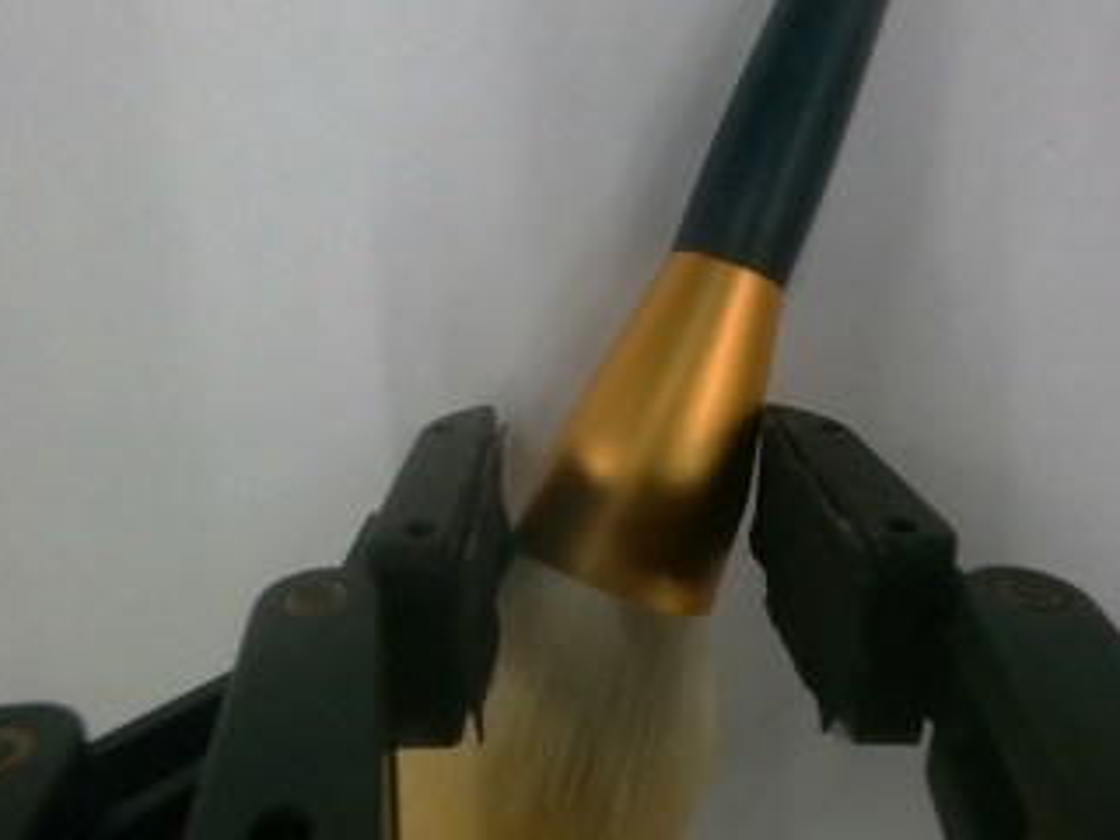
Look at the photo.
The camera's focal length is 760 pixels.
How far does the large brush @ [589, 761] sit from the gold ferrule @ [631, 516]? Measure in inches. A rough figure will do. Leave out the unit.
1
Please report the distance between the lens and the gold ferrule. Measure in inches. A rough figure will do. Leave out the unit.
3
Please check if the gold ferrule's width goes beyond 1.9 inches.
no
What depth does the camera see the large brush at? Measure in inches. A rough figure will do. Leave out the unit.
3
